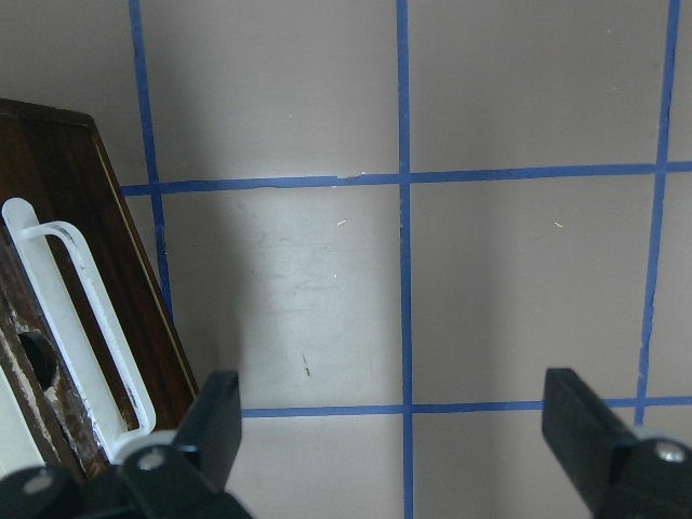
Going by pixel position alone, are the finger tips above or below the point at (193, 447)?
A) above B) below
A
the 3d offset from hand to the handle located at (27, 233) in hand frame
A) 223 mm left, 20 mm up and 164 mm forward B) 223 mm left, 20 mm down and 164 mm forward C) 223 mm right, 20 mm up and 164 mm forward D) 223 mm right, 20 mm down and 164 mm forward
A
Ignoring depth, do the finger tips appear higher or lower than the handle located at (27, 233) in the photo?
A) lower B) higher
A
